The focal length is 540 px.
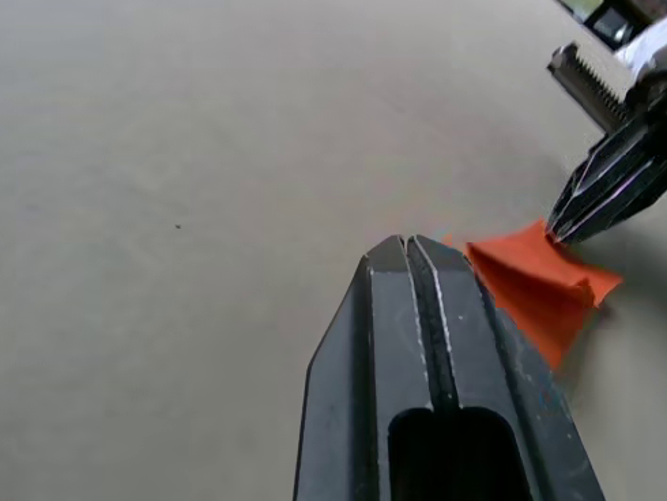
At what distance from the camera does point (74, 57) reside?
0.454ft

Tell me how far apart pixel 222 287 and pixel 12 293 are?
0.125ft

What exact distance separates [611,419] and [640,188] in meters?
0.094

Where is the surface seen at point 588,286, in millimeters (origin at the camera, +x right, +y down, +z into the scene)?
(83, 12, 171)

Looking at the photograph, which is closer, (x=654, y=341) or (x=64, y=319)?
(x=64, y=319)

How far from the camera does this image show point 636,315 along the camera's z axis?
0.687ft

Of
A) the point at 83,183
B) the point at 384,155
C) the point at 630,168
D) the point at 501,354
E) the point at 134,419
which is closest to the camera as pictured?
the point at 501,354

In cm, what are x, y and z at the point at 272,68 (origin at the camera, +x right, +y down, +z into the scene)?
(-2.0, -6.1, 17.8)

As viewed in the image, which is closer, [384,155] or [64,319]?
[64,319]

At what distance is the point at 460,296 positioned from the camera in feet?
0.231

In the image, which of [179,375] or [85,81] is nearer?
[179,375]

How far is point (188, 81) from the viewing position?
15.4cm

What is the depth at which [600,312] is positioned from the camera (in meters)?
0.193

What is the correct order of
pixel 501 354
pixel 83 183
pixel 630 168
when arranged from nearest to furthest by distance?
1. pixel 501 354
2. pixel 83 183
3. pixel 630 168

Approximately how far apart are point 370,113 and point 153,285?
11.0cm

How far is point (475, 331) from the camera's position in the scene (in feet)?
0.218

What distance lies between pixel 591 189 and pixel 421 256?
0.510 feet

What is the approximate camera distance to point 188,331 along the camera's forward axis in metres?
0.107

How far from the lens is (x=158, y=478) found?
0.293ft

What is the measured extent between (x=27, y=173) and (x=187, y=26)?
0.082m

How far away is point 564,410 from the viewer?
6.2 cm

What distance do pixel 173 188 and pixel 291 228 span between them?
30 mm

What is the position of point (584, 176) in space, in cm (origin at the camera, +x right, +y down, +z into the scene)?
(10.2, -3.0, 21.0)
